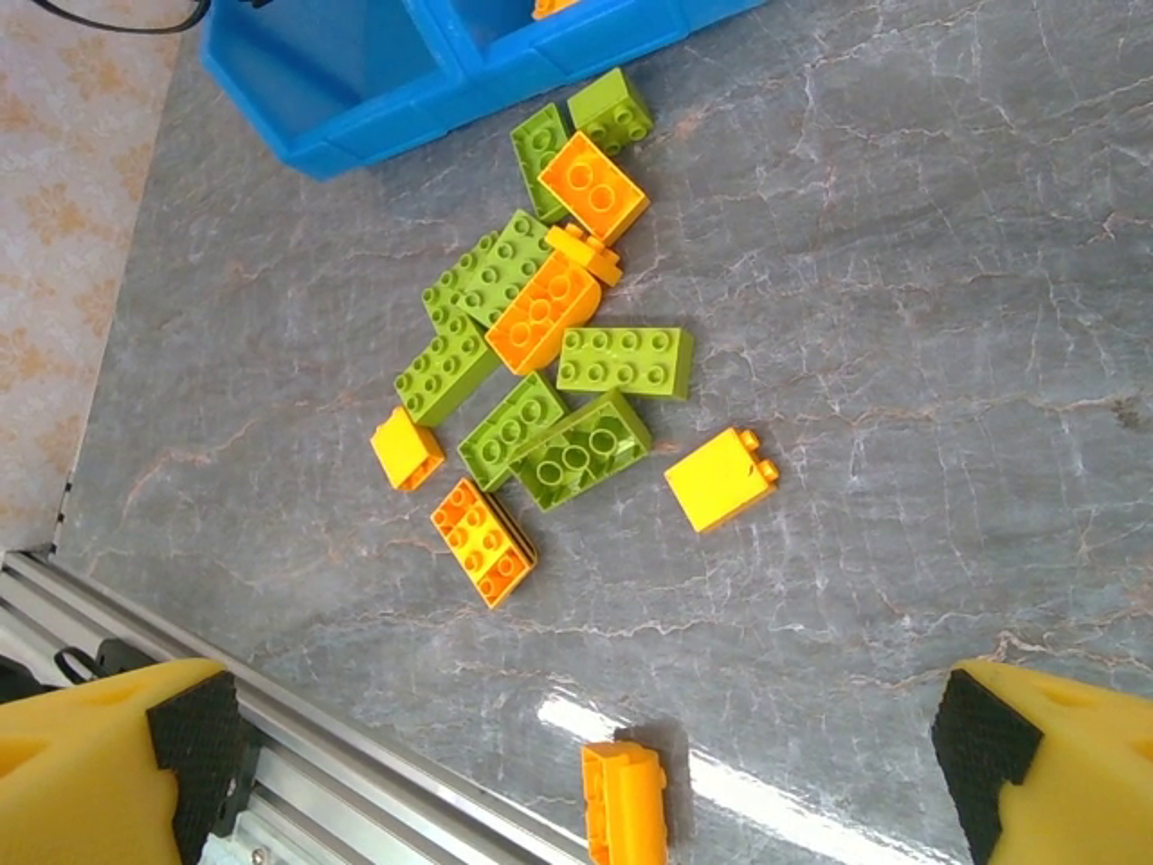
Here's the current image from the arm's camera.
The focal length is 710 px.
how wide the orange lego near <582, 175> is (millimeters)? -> 32 mm
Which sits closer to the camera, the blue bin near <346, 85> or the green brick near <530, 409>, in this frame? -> the green brick
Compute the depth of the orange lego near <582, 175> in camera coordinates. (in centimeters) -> 35.4 cm
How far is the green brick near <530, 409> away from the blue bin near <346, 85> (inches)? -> 11.3 in
